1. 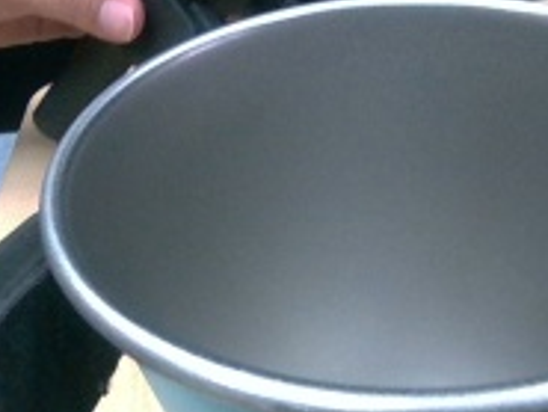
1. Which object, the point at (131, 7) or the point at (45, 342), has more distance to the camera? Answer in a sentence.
It's the point at (131, 7).
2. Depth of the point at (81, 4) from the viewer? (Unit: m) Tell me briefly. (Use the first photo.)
Roughly 0.234 meters from the viewpoint.
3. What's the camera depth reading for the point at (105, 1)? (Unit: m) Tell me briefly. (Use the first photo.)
0.232 meters or so.
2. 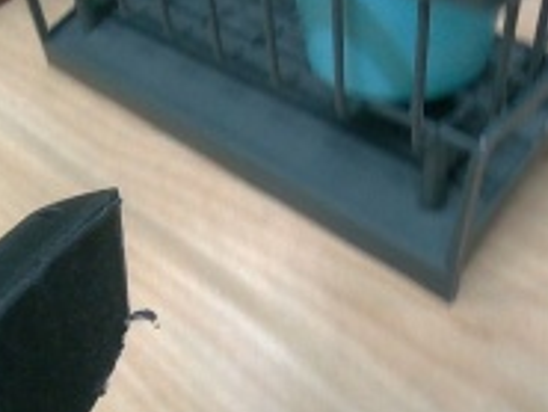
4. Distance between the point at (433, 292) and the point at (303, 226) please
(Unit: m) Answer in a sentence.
That's roughly 0.051 meters.
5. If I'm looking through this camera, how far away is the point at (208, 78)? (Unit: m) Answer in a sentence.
The point at (208, 78) sits about 0.260 meters away.
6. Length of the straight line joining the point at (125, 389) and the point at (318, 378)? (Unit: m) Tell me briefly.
approx 0.054 meters
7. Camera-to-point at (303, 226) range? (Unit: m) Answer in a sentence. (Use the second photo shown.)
The point at (303, 226) sits about 0.223 meters away.
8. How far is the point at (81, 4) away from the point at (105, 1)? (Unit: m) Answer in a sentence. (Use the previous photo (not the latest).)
That's roughly 0.009 meters.
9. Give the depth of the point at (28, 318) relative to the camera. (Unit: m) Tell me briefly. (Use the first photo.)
0.070 meters or so.
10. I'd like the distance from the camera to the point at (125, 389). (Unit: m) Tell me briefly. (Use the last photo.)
Somewhere near 0.183 meters.
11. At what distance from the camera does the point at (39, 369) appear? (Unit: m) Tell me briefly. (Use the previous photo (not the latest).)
Roughly 0.072 meters.
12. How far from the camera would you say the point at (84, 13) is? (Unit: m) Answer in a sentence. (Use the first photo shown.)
The depth is 0.235 meters.
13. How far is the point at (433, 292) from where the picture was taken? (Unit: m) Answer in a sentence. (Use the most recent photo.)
That's 0.195 meters.
